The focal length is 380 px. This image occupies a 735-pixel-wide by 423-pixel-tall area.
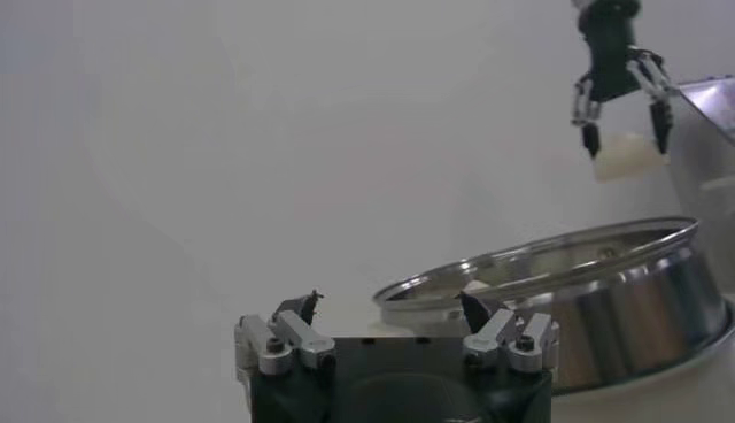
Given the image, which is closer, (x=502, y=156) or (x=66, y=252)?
(x=66, y=252)

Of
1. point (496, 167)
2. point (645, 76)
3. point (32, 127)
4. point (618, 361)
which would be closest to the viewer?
point (618, 361)

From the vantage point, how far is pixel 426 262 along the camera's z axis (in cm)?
68.4

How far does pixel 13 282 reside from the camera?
1.594 feet

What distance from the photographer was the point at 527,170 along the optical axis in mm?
794

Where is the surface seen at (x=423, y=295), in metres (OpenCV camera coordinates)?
(0.064, 0.089, 0.434)

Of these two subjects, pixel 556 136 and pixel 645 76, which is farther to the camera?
pixel 556 136

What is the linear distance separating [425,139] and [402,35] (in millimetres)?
213

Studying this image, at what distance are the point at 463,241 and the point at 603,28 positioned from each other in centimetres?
39.3

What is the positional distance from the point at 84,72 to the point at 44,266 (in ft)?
0.912

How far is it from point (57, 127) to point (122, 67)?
12.4 cm

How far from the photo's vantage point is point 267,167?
0.608m

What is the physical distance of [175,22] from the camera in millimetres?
595

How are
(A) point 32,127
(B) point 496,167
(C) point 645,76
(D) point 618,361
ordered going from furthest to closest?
(B) point 496,167 > (A) point 32,127 > (C) point 645,76 > (D) point 618,361

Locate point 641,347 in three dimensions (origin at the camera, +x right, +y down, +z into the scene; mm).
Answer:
(165, 78, 226)

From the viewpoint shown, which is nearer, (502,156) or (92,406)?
(92,406)

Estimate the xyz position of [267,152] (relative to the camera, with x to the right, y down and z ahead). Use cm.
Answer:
(-16.3, -10.5, 61.2)

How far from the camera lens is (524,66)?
82.4 centimetres

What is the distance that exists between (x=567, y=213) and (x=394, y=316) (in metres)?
0.652

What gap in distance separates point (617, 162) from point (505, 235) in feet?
1.027

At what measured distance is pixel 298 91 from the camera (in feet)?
2.119

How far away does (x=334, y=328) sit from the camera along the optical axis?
1.994ft

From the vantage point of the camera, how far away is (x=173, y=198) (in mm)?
557
